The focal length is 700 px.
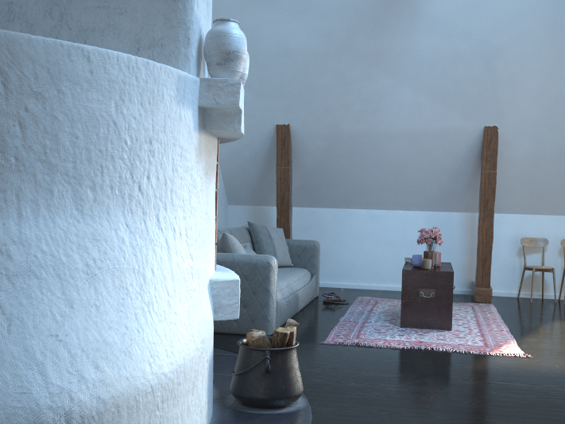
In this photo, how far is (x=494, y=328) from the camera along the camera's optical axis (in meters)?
5.94

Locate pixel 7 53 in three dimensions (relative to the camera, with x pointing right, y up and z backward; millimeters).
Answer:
(-912, 524, -2365)

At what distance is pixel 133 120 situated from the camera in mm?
2736

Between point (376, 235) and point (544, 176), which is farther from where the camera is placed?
point (376, 235)

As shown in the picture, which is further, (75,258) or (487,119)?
(487,119)

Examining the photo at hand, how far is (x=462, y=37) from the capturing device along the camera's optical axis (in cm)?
672

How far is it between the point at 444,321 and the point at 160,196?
141 inches

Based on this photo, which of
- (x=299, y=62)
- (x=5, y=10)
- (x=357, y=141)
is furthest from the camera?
(x=357, y=141)

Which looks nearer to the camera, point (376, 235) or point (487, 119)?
point (487, 119)

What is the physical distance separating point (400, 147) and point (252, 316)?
316 centimetres

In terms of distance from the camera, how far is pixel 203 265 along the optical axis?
3.31 metres

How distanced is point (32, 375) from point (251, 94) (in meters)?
5.76

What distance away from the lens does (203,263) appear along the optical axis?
10.9 feet

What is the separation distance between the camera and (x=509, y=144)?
7.42m

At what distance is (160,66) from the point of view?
9.40 feet

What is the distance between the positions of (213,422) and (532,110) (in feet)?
16.9

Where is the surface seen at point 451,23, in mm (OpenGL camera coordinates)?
(1596, 1775, -6643)

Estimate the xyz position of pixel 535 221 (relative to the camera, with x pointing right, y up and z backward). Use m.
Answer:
(2.89, -0.11, -7.98)

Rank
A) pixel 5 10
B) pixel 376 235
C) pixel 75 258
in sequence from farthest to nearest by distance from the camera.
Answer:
pixel 376 235
pixel 5 10
pixel 75 258

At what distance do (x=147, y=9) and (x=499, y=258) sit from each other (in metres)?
5.95

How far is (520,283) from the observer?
26.3 feet

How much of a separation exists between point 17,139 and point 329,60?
5.10 metres

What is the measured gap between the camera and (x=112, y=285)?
2520mm
